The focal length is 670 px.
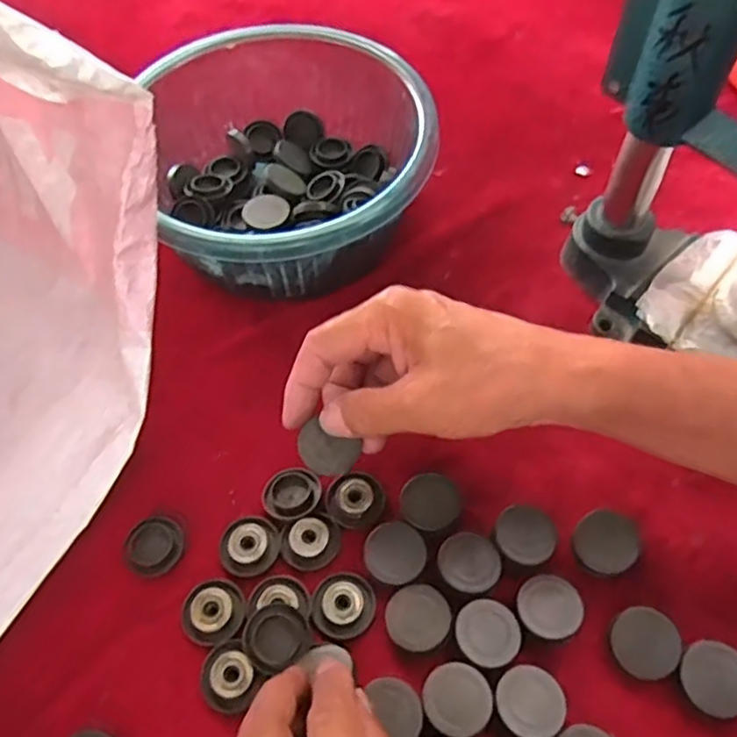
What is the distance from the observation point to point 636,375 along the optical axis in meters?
0.288

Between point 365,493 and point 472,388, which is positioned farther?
point 365,493

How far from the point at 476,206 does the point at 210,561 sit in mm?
316

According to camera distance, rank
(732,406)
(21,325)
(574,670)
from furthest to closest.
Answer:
(21,325), (574,670), (732,406)

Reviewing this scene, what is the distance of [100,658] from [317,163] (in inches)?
14.37

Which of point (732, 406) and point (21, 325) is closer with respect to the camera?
point (732, 406)

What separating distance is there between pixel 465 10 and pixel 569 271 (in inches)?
13.21

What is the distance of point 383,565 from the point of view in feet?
1.167

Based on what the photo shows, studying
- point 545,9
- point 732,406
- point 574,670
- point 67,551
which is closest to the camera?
point 732,406

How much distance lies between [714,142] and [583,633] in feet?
0.866

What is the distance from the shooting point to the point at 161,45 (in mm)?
699

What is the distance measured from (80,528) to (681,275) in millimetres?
393

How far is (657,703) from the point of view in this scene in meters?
0.326

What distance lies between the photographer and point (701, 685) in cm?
31.6

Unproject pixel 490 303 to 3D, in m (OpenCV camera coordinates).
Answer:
(0.084, -0.045, 0.462)

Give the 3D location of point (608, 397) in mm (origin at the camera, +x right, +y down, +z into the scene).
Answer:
(104, 12, 290)

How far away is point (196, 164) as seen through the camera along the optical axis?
1.703ft

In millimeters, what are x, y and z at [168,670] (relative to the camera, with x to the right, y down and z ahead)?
(-103, 155, 342)

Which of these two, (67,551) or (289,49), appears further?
(289,49)

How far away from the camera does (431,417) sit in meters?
0.300

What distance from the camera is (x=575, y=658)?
0.338 metres

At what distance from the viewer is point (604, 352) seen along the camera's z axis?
293 mm

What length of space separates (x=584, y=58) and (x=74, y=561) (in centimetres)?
56.9
